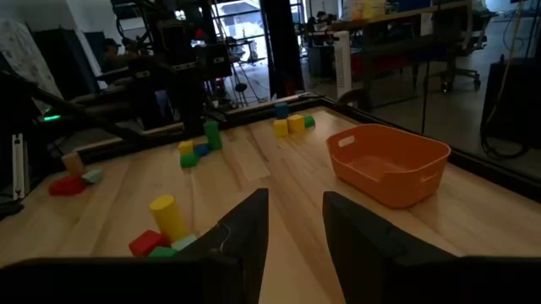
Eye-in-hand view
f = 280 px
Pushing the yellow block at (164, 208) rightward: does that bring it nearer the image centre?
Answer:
yes
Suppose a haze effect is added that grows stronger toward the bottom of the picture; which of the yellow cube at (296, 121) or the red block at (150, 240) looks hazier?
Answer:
the red block
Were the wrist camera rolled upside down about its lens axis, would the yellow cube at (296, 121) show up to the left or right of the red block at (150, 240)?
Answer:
left
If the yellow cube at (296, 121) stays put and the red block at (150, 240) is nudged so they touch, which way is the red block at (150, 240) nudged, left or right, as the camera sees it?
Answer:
right
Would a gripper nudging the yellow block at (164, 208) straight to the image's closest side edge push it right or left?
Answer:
left
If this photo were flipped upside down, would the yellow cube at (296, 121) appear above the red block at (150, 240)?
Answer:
no
